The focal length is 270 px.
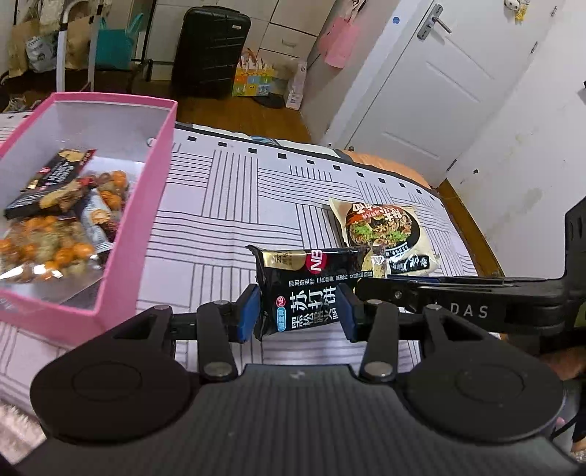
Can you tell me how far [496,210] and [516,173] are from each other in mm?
268

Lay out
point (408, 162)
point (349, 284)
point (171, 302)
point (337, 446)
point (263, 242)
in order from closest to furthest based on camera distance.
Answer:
point (337, 446)
point (349, 284)
point (171, 302)
point (263, 242)
point (408, 162)

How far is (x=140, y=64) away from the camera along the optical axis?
1099mm

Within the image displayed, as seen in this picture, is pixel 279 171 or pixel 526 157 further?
pixel 526 157

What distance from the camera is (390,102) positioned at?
123.3 cm

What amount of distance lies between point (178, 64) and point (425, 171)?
1.629m

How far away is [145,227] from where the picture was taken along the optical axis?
25.0 cm

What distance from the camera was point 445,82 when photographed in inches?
45.01

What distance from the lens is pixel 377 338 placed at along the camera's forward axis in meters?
0.076

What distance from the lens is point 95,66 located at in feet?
2.876

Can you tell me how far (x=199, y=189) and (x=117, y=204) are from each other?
124 mm

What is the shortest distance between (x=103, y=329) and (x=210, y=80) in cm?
150.6

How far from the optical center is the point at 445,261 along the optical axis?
44.8cm

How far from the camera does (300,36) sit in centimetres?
141.7

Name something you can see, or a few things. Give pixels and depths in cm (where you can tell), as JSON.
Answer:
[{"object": "white door", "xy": [440, 92], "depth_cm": 119.1}, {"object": "cream noodle packet", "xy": [381, 231], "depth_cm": 37.4}, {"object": "black suitcase", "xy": [211, 51], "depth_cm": 117.3}, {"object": "black cracker packet", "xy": [308, 293], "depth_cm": 16.2}, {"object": "open pink box", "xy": [147, 220]}, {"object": "striped bedsheet", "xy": [227, 205], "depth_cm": 35.8}]

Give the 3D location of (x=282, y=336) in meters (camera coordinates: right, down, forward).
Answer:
(-0.014, 0.114, 0.266)

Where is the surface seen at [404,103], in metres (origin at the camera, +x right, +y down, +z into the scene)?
(0.566, -0.638, 1.242)

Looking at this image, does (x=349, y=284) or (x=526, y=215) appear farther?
(x=526, y=215)
